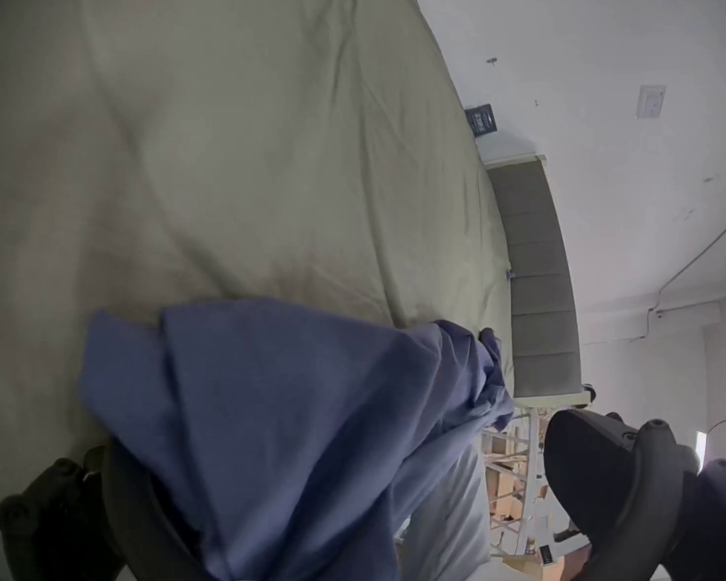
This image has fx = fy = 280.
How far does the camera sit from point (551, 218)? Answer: 101.7 cm.
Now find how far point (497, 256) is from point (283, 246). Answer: 88.5 cm.
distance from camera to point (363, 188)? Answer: 19.7 cm.
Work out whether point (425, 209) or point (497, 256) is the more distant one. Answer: Point (497, 256).
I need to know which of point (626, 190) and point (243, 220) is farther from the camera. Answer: Point (626, 190).
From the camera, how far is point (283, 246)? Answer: 13.0 cm.
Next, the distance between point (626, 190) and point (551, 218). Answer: 96.9 cm.
